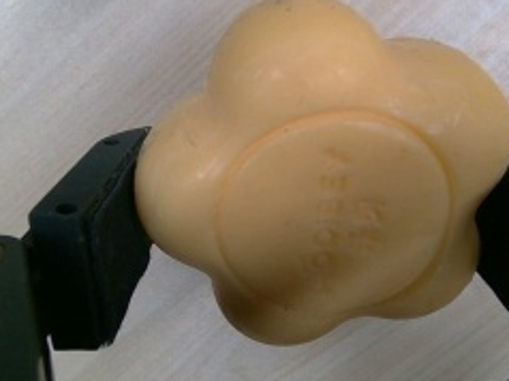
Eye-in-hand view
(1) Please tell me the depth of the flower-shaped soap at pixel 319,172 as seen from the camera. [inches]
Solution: 3 inches or so.
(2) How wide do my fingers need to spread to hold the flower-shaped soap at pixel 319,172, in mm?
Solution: It measures about 62 millimeters.
